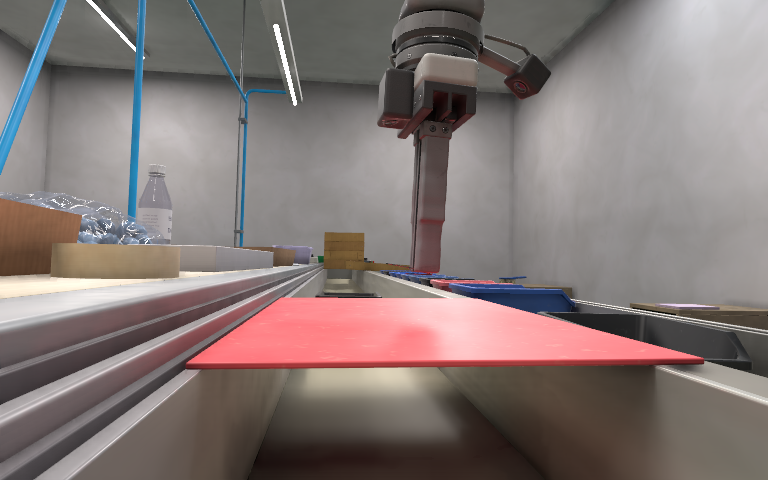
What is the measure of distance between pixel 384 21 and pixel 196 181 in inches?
102.13

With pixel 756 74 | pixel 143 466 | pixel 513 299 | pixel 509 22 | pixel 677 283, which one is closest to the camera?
pixel 143 466

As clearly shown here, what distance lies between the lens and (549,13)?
370.5 centimetres

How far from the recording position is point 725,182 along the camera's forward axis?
8.062 feet

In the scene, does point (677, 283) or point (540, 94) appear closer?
point (677, 283)

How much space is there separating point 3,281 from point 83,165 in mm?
5555

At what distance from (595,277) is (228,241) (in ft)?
11.791

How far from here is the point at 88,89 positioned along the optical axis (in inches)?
195.24

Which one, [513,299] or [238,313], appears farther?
[513,299]

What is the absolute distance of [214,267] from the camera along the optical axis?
537 mm

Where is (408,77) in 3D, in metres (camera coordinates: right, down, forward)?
(0.018, -0.117, 0.340)

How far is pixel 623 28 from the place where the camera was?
11.098 feet

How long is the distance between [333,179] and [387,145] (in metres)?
0.716

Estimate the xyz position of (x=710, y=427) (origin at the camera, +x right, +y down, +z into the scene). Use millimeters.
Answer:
(120, 69, 173)

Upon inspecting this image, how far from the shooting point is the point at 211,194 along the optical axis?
504.4 cm

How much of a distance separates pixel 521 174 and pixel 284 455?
5170 mm

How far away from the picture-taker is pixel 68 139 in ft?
16.128

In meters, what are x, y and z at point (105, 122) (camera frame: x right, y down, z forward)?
(-2.934, -1.238, 4.962)

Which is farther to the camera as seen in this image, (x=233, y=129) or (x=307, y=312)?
(x=233, y=129)

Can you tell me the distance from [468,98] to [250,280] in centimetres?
24.6

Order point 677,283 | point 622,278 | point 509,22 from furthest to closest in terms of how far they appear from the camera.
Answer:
1. point 509,22
2. point 622,278
3. point 677,283

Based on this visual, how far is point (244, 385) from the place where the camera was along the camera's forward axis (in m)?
0.279

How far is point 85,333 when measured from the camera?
0.471ft
